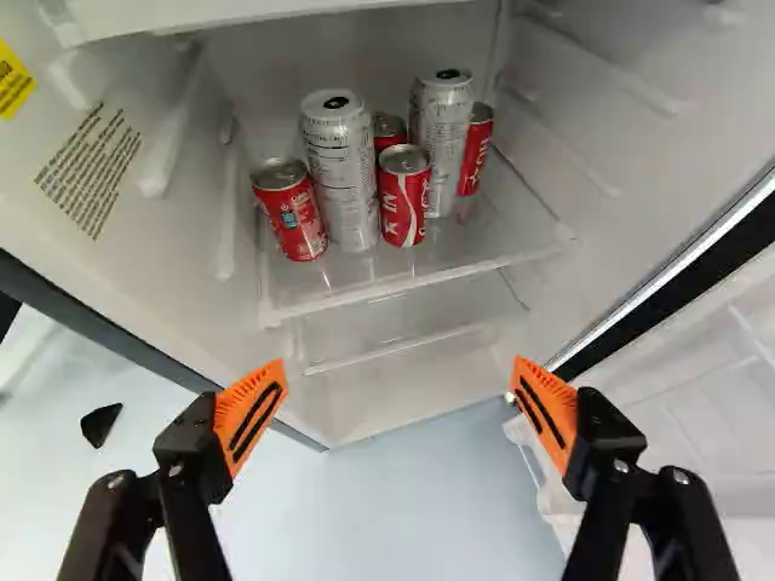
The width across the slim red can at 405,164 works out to 5.0 cm.
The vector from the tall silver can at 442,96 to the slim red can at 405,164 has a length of 7.0 cm.
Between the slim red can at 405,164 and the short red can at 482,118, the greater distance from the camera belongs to the short red can.
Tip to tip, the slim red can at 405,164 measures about 11.2 cm.
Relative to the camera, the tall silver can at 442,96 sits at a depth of 27.4 cm.
